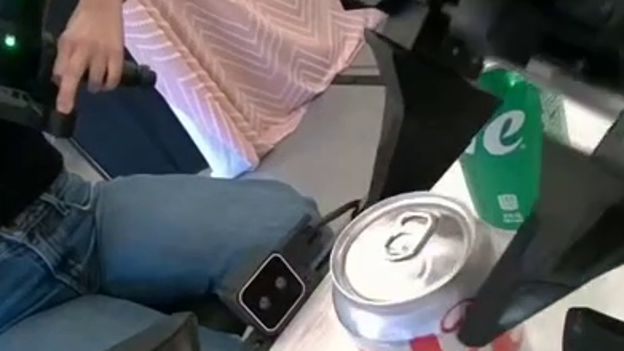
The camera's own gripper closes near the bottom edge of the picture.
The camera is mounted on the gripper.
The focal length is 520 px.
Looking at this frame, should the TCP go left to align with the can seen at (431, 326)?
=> No.
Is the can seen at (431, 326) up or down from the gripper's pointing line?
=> Down.
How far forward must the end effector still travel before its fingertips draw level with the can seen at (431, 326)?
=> 5.3 centimetres.
